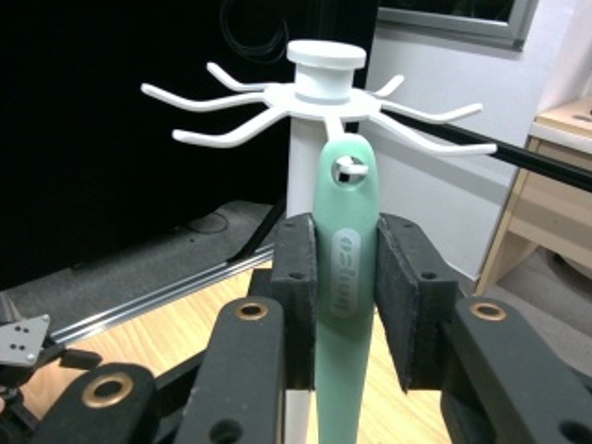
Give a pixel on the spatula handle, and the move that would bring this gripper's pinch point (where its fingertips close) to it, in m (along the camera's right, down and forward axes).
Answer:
(345, 278), offset (0.000, 0.009, -0.005)

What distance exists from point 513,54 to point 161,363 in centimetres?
128.9

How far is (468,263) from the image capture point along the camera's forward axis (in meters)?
1.558

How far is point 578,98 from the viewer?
141.8cm

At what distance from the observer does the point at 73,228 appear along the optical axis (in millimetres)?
1354

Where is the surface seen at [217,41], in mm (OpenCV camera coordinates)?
(-266, -615, 1375)

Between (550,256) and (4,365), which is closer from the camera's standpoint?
(4,365)

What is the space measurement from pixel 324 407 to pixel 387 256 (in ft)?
0.251

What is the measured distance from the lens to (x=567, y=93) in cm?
131.5

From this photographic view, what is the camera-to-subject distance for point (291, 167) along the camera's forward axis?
147mm

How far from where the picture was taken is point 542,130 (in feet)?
3.961

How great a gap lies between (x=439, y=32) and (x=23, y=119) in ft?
4.319

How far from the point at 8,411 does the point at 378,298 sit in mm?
418

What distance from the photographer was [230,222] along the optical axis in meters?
1.940

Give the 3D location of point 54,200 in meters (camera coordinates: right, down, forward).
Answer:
(-0.749, -0.066, 1.272)

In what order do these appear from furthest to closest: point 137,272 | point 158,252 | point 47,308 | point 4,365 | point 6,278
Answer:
1. point 158,252
2. point 137,272
3. point 47,308
4. point 6,278
5. point 4,365

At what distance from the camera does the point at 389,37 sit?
153.0 centimetres

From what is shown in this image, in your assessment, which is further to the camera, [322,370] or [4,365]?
[4,365]
